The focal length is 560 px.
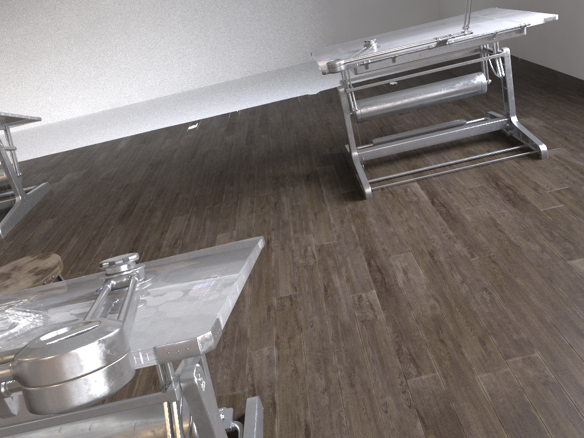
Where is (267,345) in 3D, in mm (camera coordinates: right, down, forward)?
(-96, 493, 2221)

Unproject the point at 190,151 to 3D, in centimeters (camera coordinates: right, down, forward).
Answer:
(-91, -61, 499)

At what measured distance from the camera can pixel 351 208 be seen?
10.4ft

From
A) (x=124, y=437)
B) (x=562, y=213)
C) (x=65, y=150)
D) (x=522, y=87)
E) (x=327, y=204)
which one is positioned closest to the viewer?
(x=124, y=437)

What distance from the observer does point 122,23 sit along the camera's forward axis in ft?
24.6

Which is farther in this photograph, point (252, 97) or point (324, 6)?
point (324, 6)

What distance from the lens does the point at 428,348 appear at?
1991 mm

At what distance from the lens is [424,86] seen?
3.62 meters

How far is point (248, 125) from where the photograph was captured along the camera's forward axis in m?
5.37

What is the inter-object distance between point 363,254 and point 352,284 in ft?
0.83

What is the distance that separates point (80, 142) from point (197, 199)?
322 centimetres

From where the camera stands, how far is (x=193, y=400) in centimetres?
123

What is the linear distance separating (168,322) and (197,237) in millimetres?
2425

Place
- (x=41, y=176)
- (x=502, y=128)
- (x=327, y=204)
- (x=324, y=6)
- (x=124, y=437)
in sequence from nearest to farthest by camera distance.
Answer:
1. (x=124, y=437)
2. (x=327, y=204)
3. (x=502, y=128)
4. (x=41, y=176)
5. (x=324, y=6)

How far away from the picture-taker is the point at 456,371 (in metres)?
1.86

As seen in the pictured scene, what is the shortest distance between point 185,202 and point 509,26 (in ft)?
7.57

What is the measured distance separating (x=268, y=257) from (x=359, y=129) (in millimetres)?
1936

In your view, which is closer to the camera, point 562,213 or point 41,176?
point 562,213

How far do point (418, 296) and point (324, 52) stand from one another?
1.87 m

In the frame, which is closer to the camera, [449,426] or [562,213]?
[449,426]

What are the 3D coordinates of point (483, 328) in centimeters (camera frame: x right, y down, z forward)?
(68, 39, 202)

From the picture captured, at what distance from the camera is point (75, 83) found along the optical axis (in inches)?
308

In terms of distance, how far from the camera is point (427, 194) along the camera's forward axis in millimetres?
3097
